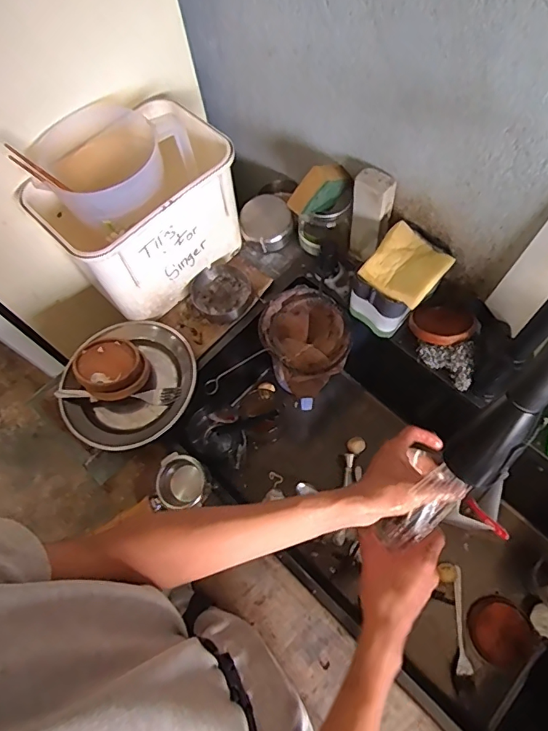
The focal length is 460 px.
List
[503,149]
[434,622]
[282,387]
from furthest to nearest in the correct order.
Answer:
[282,387] → [434,622] → [503,149]

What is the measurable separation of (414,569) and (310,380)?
0.31 metres

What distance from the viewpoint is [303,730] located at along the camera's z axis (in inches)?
19.66

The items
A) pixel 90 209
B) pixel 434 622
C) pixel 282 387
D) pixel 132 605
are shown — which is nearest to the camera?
pixel 132 605

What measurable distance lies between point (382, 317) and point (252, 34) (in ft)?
1.52

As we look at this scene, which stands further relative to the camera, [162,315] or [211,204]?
[162,315]

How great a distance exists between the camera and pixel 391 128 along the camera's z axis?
61.5 cm

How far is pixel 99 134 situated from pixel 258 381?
52.1cm

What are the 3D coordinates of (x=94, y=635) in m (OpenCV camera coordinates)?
(-0.135, 0.202, 0.344)

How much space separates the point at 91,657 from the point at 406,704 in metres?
0.43

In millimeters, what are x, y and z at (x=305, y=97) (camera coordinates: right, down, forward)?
(47, -404, 692)

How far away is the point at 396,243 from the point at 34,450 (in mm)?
1622

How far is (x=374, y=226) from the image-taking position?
74.7cm

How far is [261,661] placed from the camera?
1.633ft

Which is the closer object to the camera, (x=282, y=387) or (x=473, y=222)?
(x=473, y=222)

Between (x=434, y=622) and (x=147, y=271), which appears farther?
(x=434, y=622)

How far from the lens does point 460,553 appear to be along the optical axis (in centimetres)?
81.9

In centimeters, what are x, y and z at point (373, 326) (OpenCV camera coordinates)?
(16.1, -6.3, 74.4)

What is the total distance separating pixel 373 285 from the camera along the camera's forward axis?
66.6cm

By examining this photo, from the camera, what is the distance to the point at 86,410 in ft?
2.37

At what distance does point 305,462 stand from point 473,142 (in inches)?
31.50

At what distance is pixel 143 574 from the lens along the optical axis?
45.9cm

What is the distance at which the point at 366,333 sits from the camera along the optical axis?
914 millimetres
